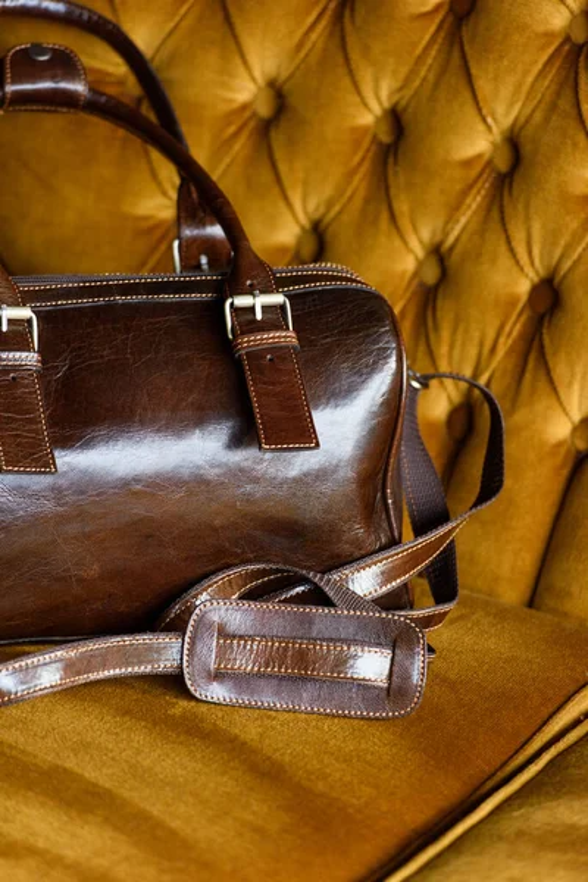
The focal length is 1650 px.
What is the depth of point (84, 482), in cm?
103.4
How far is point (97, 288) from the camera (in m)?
1.071
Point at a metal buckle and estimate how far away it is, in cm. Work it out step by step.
Position in the image: (256, 307)
Endpoints: (225, 309), (288, 305)
Size in pixels = √((288 - 225)² + (309 - 305)²) = 63 px
Real size ≈ 4.1 cm
Distance from the camera = focal length × real size / size in pixels = 1650 × 4.1 / 63 = 107.4 cm
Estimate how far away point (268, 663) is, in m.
1.020
